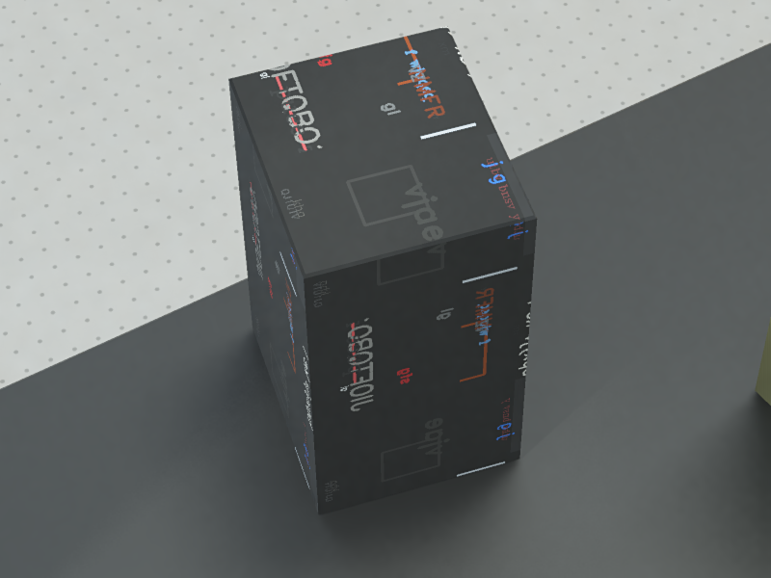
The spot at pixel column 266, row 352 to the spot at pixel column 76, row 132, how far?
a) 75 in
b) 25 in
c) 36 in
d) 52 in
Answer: d
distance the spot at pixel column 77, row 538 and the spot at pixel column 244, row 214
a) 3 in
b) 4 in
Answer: b
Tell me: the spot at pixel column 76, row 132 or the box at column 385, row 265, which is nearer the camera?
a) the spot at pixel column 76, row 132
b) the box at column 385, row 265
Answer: b
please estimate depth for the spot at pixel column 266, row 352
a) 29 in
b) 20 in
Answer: a
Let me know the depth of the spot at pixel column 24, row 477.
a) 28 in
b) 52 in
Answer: a
